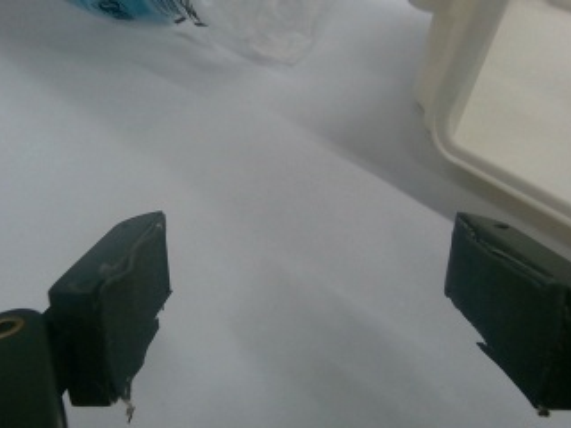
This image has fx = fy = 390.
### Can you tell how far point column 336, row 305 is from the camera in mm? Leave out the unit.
137

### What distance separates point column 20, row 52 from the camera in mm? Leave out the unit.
211

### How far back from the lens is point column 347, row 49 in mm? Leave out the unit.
224

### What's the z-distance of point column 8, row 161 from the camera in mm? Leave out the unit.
168

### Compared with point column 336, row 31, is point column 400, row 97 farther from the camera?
no

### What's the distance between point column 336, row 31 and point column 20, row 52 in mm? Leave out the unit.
182

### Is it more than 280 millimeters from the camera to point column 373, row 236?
no

